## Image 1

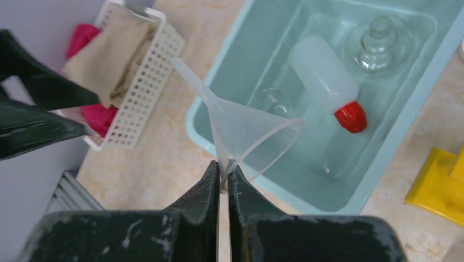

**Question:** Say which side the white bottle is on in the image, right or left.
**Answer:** right

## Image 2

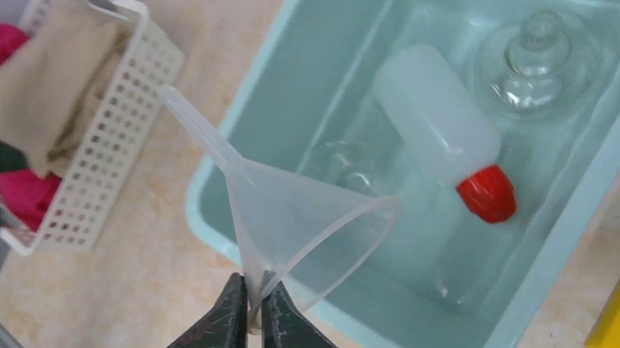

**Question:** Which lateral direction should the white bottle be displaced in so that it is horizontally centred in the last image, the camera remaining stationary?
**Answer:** left

